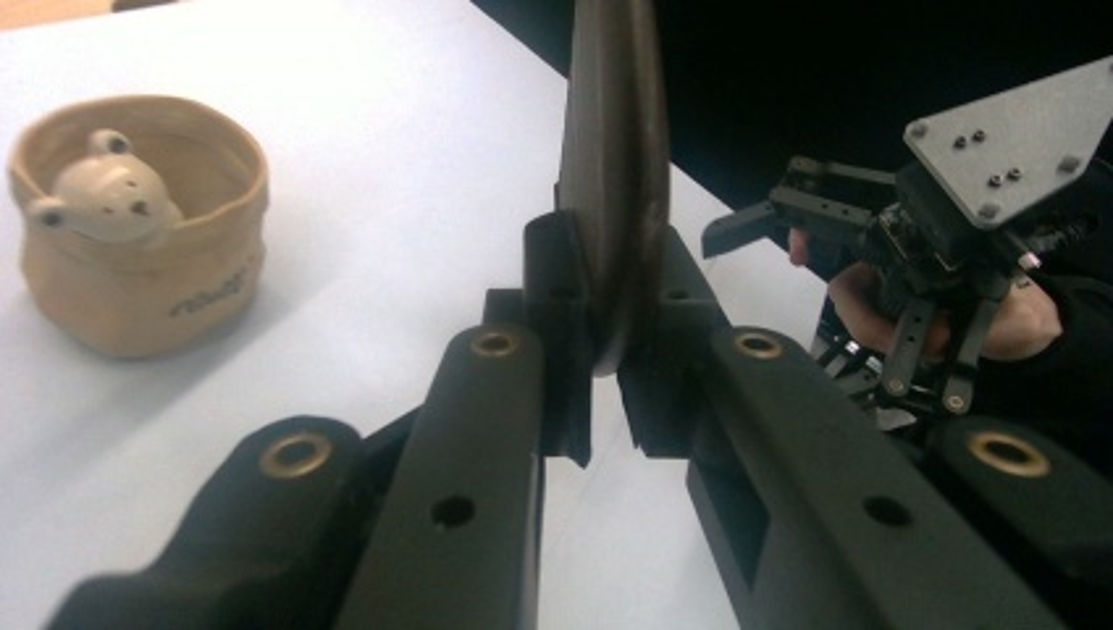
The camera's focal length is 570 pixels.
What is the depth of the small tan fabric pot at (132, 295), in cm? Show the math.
True size: about 10.0 cm
Edge pixels: (127, 98), (162, 351)
Size in the image = sqrt((162 - 127)^2 + (351 - 98)^2) = 255 px
Distance = focal length * true size / size in the image = 570 * 10.0 / 255 = 22.4 cm
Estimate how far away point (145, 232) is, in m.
0.181
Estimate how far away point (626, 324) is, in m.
0.086
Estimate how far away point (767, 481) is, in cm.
6.3
